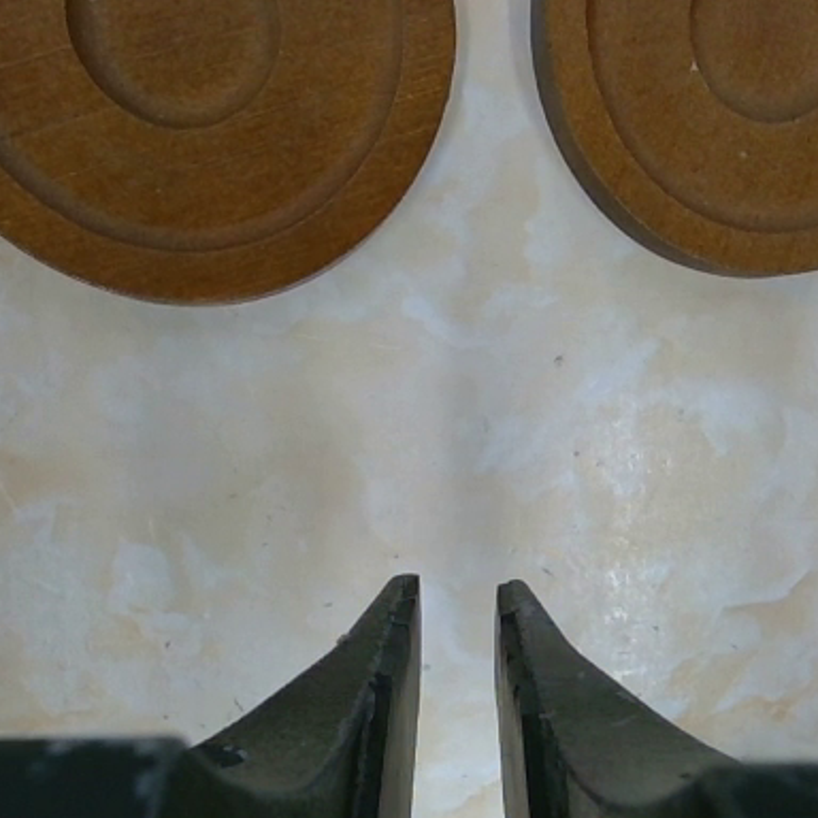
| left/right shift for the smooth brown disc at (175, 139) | 2 in to the left |
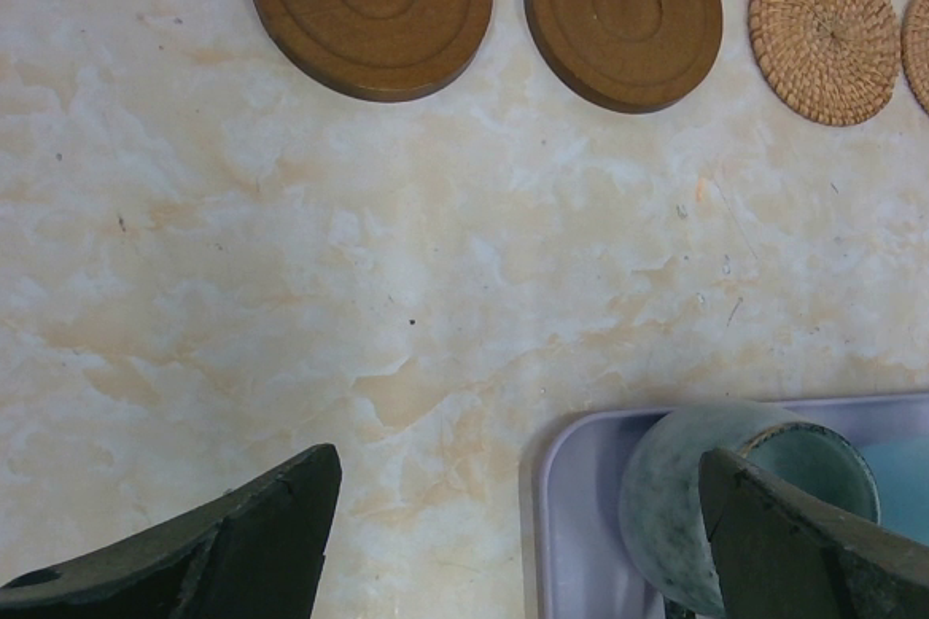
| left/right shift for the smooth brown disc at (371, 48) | 3 in to the left |
